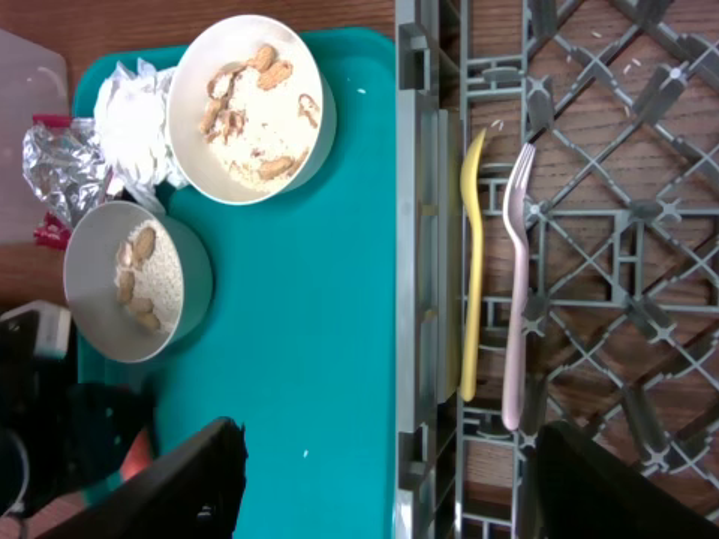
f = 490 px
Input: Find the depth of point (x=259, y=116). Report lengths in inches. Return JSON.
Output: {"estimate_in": 13.6}
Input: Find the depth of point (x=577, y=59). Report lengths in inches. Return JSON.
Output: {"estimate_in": 10.3}
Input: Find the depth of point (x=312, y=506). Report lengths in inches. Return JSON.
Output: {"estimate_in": 14.6}
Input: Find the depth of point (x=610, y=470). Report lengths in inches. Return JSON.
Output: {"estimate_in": 2.7}
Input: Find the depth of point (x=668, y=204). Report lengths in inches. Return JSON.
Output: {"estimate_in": 10.0}
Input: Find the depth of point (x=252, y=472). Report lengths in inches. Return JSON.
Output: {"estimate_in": 15.4}
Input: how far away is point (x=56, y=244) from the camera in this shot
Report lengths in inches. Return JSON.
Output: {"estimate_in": 15.9}
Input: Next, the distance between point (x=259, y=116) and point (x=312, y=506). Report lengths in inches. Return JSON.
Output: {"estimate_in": 11.5}
